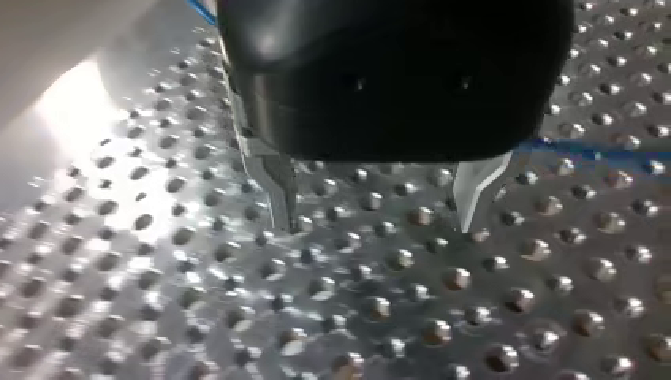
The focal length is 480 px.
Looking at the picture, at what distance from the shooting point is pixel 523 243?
0.539 feet

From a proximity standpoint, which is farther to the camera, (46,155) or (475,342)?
(46,155)

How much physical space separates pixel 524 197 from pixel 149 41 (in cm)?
22.2

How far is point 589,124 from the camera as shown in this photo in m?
0.194

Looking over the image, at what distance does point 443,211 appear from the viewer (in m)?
0.177

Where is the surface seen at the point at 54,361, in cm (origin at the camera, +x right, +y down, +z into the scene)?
(-9.5, 5.2, 16.0)

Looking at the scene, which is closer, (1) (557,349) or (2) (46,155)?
(1) (557,349)

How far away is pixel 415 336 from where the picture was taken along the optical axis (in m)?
0.150

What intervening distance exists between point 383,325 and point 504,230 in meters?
0.055

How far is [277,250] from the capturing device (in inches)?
6.95

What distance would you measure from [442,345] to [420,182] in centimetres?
6.5

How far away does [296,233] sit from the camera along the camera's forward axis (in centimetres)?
18.1

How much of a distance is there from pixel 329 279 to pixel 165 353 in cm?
5.9

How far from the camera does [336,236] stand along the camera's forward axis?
0.177 meters

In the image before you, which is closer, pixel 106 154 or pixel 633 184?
pixel 633 184

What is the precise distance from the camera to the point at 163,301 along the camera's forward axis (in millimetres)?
169

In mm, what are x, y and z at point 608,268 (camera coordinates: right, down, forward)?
(86, 20, 155)
